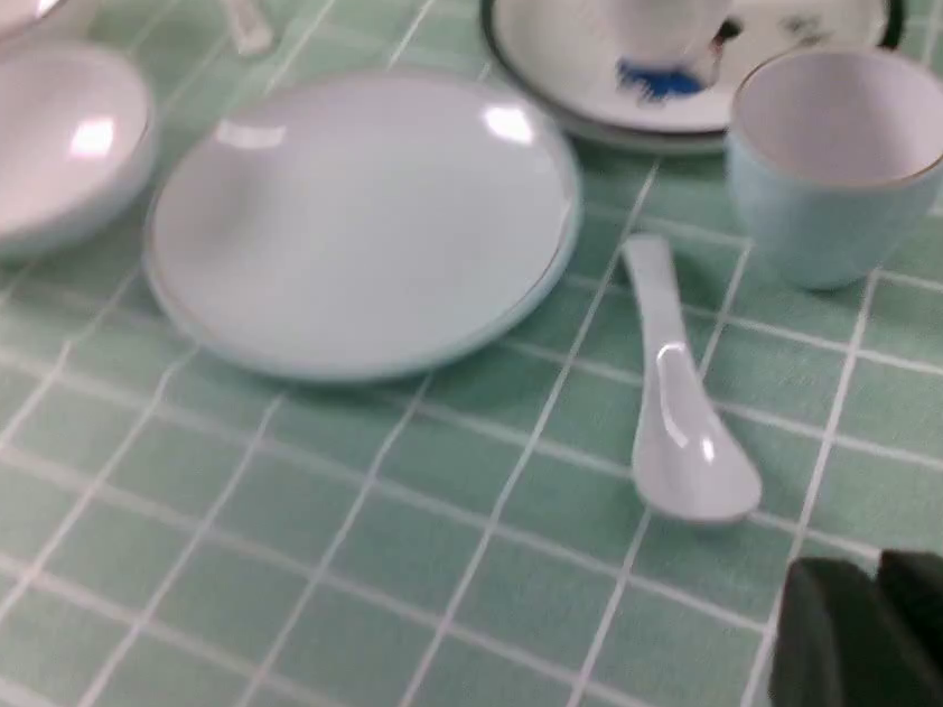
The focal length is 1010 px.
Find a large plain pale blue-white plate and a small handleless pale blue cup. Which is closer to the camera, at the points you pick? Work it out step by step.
Large plain pale blue-white plate: pixel (364, 224), depth ~ 42.8 cm
Small handleless pale blue cup: pixel (842, 112), depth ~ 37.1 cm
Compare the depths: 37.1 < 42.8
Closer: small handleless pale blue cup
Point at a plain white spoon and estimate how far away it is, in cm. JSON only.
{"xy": [692, 471], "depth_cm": 34.1}
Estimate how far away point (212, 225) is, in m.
0.434
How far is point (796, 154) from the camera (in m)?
0.376
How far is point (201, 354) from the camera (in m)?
0.408
